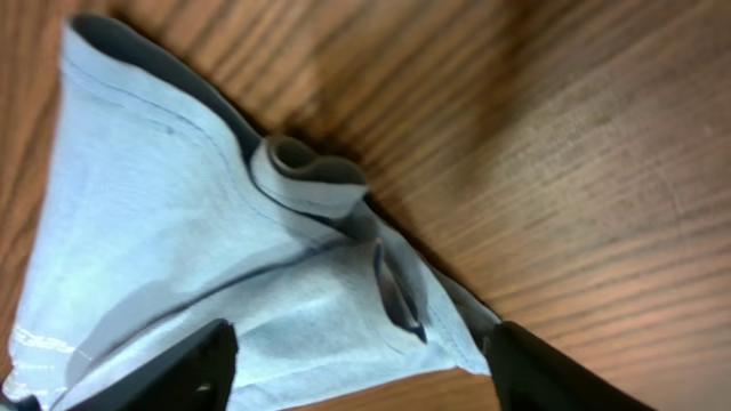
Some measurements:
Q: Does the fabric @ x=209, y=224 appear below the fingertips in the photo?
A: no
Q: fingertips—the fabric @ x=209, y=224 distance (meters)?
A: 0.068 m
